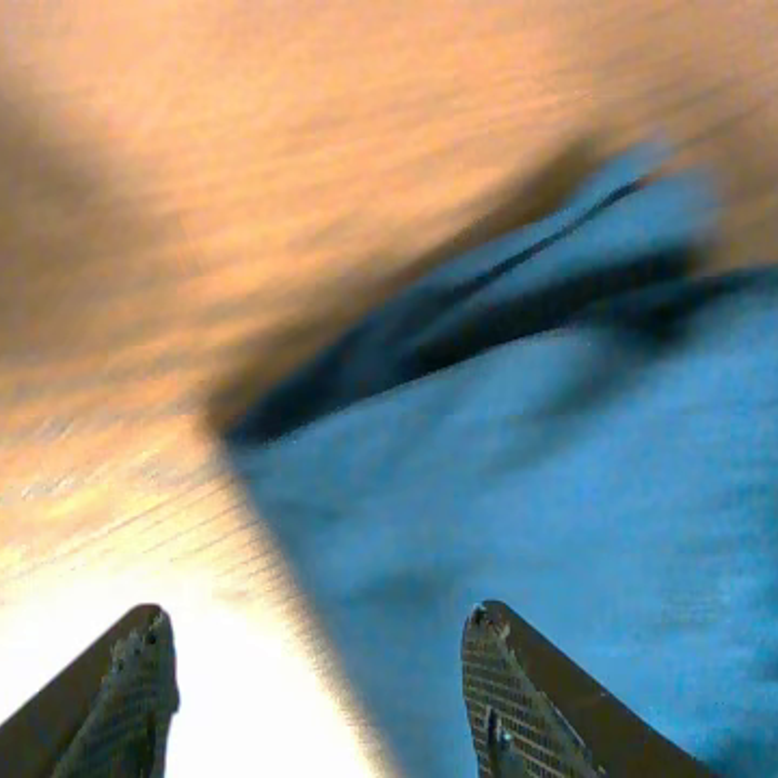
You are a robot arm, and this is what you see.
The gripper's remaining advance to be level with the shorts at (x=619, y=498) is 17.1 cm.
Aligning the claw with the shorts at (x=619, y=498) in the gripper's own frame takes 12.5 cm to the right and 9.6 cm down.
